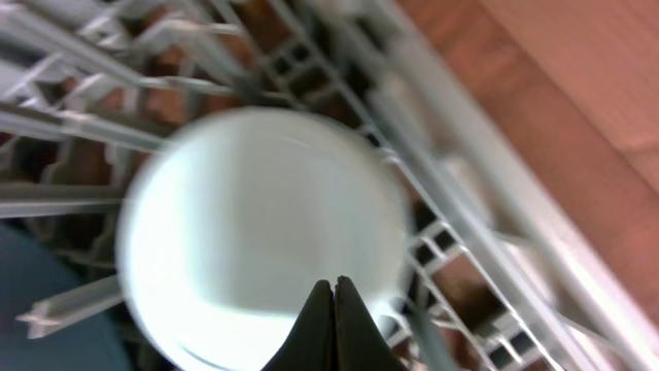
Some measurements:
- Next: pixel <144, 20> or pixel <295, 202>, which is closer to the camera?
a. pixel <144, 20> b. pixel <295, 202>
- b
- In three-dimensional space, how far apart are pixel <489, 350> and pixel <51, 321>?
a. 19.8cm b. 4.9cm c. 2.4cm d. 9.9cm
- a
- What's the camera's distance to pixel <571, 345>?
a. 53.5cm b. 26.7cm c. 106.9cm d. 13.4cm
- d
